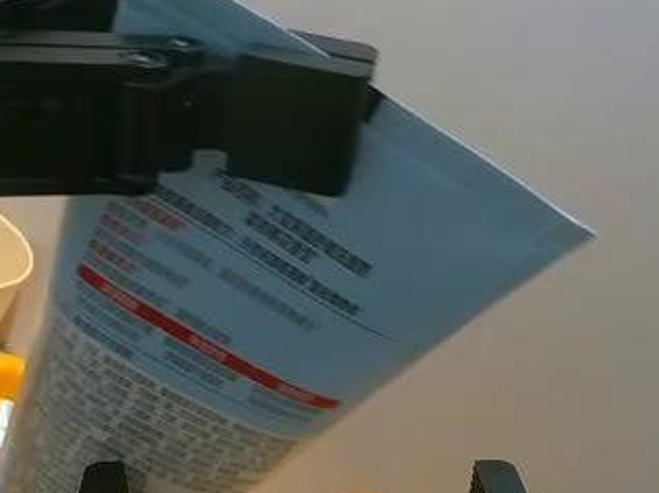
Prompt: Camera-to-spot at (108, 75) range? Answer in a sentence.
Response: It's about 115 mm away.

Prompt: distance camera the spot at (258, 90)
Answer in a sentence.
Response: I'd say 126 mm.

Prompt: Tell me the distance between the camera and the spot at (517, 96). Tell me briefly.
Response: Roughly 399 mm.

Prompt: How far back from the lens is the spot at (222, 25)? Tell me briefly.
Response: Somewhere near 129 mm.

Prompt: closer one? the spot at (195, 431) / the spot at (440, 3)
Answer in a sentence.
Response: The spot at (195, 431) sits closer.

